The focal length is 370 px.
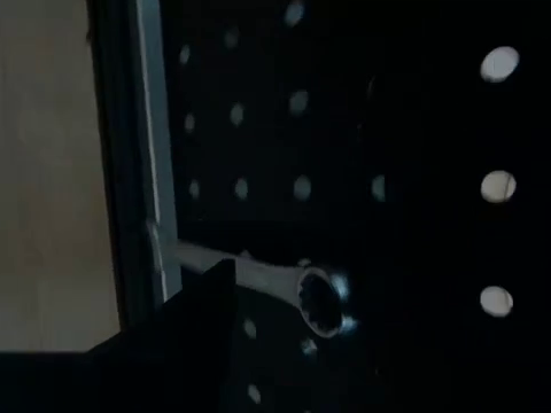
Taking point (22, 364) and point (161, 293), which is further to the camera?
point (161, 293)

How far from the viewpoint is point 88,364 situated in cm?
3.5

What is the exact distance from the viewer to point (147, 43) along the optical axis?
0.158 metres

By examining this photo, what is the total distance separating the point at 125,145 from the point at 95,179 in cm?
4.2

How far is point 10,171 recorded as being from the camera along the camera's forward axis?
0.166m

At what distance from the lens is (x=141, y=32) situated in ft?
0.517

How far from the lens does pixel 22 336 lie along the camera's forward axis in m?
0.171

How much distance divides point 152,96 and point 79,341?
0.130 metres

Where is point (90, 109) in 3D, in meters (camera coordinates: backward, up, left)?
(-0.188, 0.050, 0.096)

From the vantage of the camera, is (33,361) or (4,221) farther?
(4,221)

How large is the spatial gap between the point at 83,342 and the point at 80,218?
6.5 cm

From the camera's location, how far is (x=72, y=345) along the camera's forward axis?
7.36 inches

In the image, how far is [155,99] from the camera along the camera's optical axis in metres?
0.161

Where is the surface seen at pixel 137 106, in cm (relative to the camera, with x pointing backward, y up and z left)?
(-16.1, 4.4, 6.1)

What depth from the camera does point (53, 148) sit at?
0.178 m

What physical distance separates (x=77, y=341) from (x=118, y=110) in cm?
12.0

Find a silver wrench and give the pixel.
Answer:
(268, 281)
